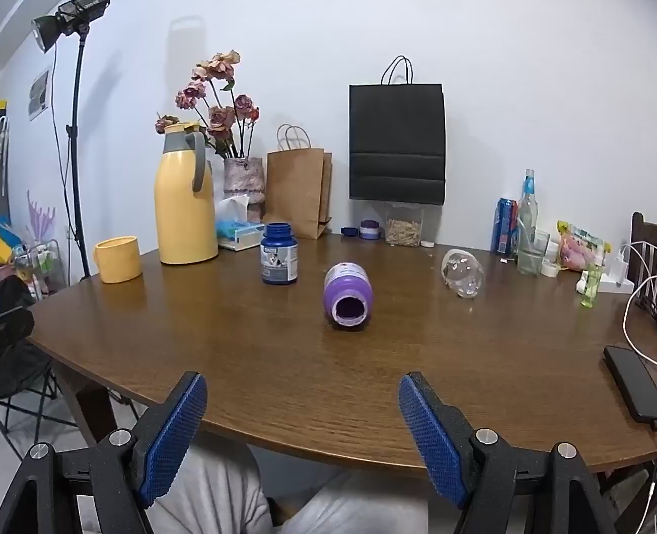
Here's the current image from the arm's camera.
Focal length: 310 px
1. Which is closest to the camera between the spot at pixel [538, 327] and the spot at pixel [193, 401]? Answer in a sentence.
In this photo, of the spot at pixel [538, 327] and the spot at pixel [193, 401], the one closer to the camera is the spot at pixel [193, 401].
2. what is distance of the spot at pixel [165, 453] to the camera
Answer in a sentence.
In camera coordinates, the spot at pixel [165, 453] has a depth of 6.5 centimetres.
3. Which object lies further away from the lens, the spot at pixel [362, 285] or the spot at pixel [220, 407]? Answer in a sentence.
Between the spot at pixel [362, 285] and the spot at pixel [220, 407], the more distant from the lens is the spot at pixel [362, 285].
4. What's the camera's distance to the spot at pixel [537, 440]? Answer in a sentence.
The distance between the lens and the spot at pixel [537, 440] is 19.0 centimetres.
